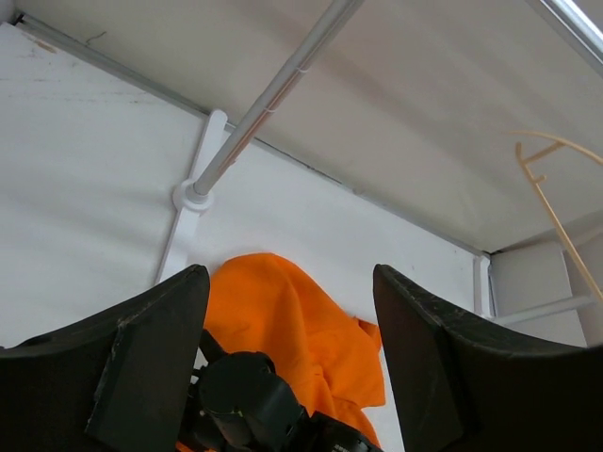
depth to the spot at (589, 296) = 657 mm
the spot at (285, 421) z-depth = 294 mm
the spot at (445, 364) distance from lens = 74 mm
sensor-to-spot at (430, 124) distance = 657 mm
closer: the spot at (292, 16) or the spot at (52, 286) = the spot at (52, 286)
